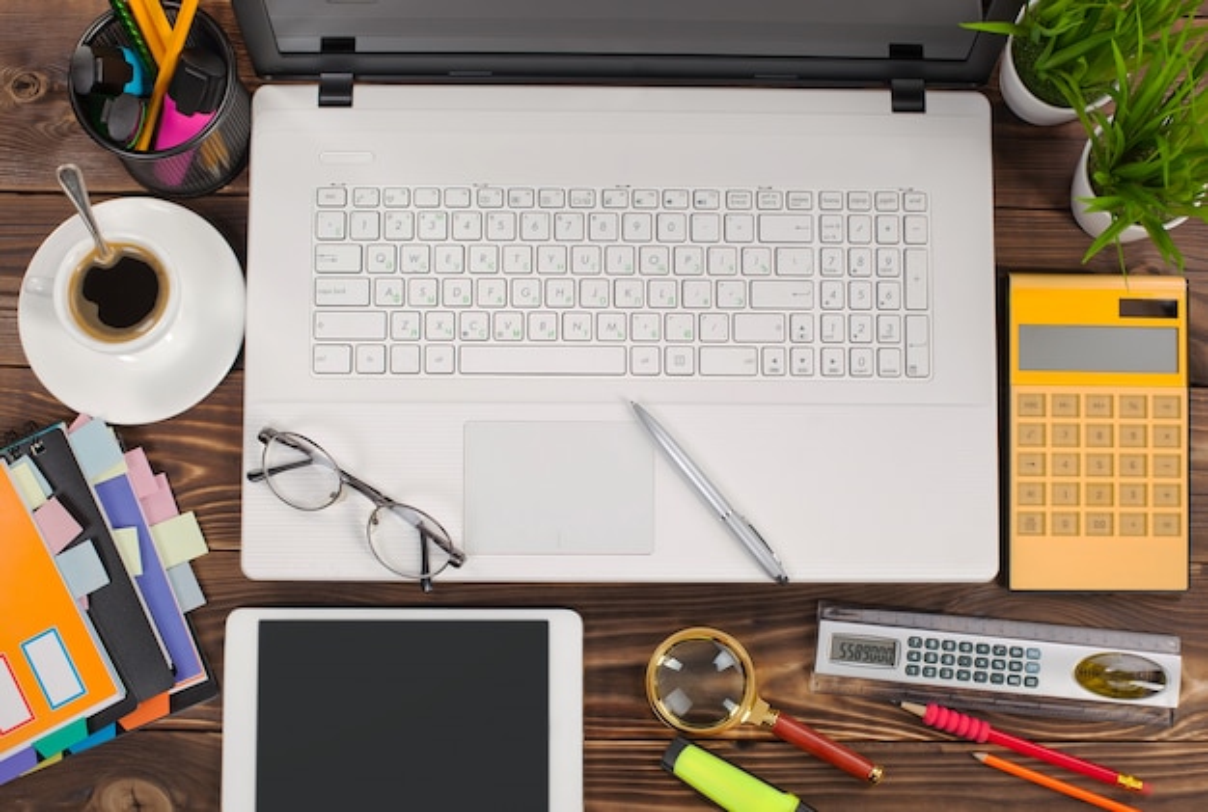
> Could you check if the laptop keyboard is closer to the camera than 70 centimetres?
No.
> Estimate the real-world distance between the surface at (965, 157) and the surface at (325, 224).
Approximately 35.8 centimetres.
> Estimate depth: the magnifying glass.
Maybe 100.2 centimetres.
